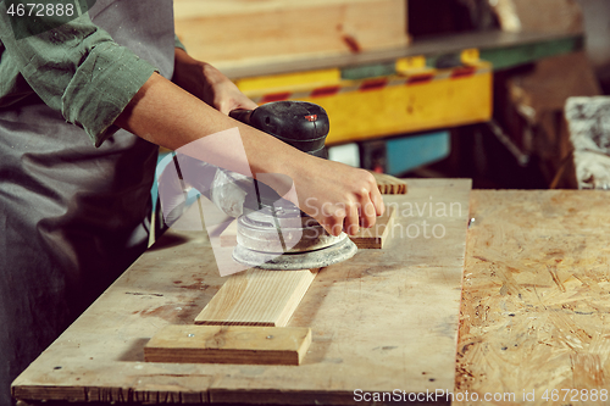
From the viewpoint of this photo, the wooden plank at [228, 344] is 102.4 centimetres away.
